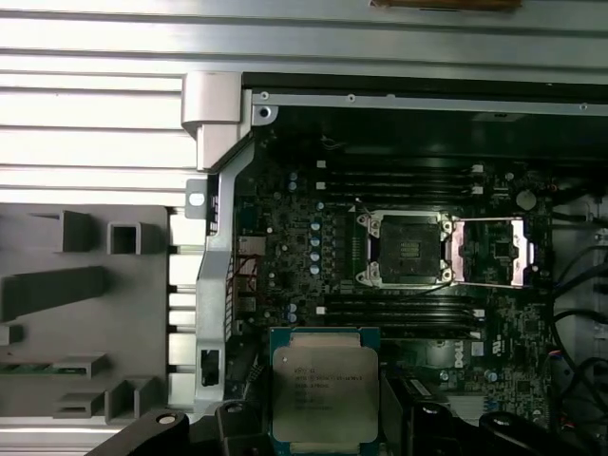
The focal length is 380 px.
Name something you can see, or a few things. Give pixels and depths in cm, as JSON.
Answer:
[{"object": "cpu", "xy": [325, 389], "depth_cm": 15.1}]

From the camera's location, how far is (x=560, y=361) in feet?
1.21

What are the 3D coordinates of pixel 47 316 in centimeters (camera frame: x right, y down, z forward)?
(-25.3, 8.3, 36.9)

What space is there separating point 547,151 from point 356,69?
7.81 inches

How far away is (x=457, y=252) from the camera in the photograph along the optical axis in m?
0.35

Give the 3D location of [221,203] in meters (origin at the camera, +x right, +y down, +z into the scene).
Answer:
(-0.049, -0.018, 0.227)

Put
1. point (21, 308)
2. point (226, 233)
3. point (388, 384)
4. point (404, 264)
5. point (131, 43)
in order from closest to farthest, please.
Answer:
point (388, 384) → point (226, 233) → point (21, 308) → point (404, 264) → point (131, 43)

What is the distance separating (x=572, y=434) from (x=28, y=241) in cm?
56.4

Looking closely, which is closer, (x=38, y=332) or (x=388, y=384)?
(x=388, y=384)

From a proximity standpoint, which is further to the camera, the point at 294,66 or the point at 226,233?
the point at 294,66

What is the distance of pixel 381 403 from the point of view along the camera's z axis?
15.0 cm

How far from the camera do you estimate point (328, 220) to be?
363mm

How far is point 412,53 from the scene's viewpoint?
39.1 cm

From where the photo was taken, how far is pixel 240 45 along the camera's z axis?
38.7 cm

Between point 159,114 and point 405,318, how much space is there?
1.047 feet

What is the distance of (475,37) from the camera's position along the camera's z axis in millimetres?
393

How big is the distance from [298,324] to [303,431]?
0.683 feet

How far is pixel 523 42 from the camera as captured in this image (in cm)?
39.4
